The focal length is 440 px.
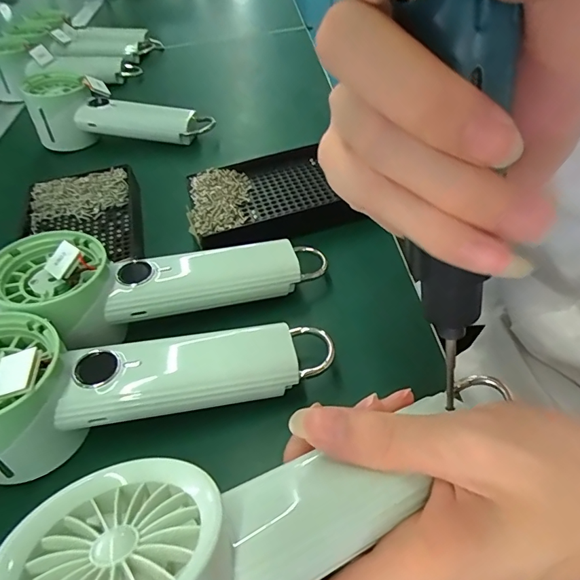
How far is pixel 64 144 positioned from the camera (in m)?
0.465

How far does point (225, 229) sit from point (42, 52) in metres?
0.429

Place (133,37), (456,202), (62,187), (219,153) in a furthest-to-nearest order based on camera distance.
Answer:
(133,37)
(219,153)
(62,187)
(456,202)

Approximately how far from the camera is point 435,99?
0.104 m

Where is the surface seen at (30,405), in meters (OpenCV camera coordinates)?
(-0.115, 0.051, 0.194)

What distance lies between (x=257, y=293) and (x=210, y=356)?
0.062 meters

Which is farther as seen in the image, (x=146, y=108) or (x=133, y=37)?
(x=133, y=37)

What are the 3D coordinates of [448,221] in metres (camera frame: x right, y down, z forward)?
(0.044, -0.019, 0.122)

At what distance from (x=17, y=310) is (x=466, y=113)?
22.4 cm

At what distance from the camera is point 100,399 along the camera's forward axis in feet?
0.694

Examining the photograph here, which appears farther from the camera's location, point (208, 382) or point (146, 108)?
point (146, 108)

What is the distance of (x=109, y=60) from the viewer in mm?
593

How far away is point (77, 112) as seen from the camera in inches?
17.37

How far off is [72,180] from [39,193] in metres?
0.029

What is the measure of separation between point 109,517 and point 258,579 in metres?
0.055

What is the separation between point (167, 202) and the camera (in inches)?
16.26

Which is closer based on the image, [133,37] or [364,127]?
[364,127]

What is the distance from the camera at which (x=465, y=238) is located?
0.121m

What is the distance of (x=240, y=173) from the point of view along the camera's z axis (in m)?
0.375

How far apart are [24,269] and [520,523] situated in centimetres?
27.6

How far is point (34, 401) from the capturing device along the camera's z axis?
0.637 ft

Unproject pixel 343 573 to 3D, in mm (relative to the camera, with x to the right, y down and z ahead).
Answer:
(18, 95, 146)

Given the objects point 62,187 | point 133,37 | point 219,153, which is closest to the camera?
point 62,187
